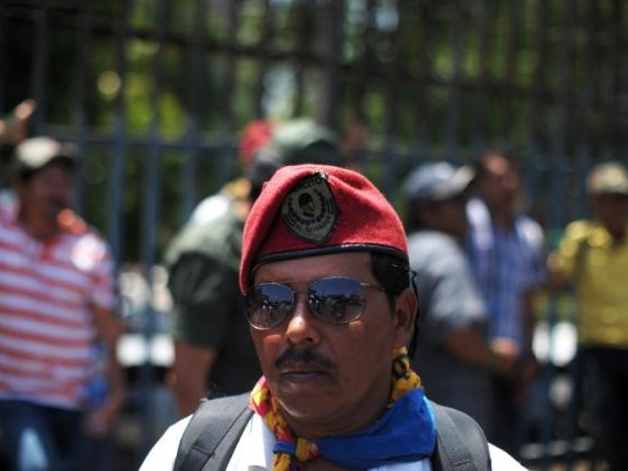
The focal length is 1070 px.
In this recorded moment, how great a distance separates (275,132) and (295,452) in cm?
203

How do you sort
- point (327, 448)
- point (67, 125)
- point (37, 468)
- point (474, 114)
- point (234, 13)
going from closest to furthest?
1. point (327, 448)
2. point (37, 468)
3. point (234, 13)
4. point (474, 114)
5. point (67, 125)

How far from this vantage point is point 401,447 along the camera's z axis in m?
1.97

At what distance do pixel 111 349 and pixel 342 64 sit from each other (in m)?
1.93

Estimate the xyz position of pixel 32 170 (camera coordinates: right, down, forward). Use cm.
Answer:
(-115, -26, 436)

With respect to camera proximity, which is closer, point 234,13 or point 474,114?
point 234,13

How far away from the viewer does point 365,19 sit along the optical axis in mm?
5547

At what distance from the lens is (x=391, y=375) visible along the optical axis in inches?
83.1

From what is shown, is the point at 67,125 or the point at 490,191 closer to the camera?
the point at 490,191

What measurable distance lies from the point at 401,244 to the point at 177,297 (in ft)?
5.49

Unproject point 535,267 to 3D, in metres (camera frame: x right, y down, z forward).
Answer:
(1.28, 0.18, 6.17)

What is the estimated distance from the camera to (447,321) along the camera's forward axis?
4.08 m

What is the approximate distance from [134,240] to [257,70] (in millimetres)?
7895

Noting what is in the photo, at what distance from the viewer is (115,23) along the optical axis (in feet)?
15.8

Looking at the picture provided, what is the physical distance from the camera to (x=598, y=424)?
6.50 metres

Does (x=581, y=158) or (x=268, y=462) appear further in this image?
(x=581, y=158)

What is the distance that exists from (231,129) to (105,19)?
0.78m

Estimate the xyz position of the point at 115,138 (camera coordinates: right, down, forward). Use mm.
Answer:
(-898, -438, 4829)

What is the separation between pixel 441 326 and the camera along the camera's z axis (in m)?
4.08

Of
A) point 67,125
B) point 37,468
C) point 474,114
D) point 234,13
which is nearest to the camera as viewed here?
point 37,468

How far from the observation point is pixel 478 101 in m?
6.26

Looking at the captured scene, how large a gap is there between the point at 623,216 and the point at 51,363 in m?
3.63

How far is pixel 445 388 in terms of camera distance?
14.2 feet
